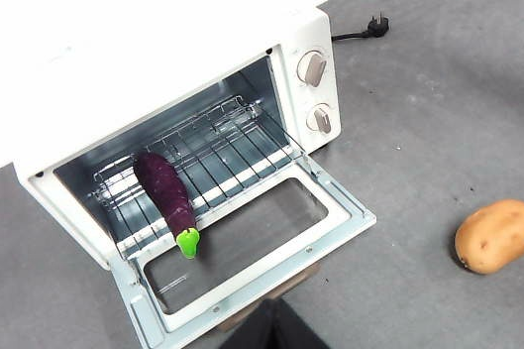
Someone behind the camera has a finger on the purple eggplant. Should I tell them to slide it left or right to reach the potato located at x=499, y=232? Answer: right
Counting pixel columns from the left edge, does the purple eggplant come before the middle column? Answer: yes
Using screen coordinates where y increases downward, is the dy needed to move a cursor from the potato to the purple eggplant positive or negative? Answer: negative
